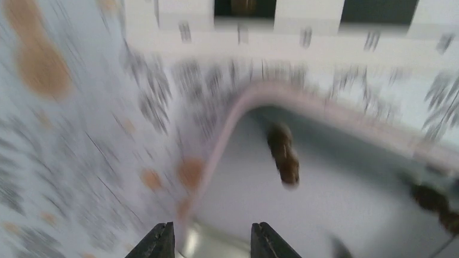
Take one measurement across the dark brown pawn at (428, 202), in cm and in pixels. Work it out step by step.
Actual size ≈ 1.5 cm
Edge pixels: (426, 210), (433, 189)
Apparent size = √((433 − 426)² + (210 − 189)²) = 22 px
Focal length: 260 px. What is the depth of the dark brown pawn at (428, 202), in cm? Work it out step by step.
Distance = focal length × actual size ÷ apparent size = 260 × 1.5 ÷ 22 = 17.7 cm
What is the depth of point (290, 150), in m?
0.18
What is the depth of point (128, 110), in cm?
19.7
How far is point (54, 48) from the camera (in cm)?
18.8
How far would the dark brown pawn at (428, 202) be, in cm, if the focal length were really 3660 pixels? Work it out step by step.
Distance = focal length × actual size ÷ apparent size = 3660 × 1.5 ÷ 22 = 249.5 cm
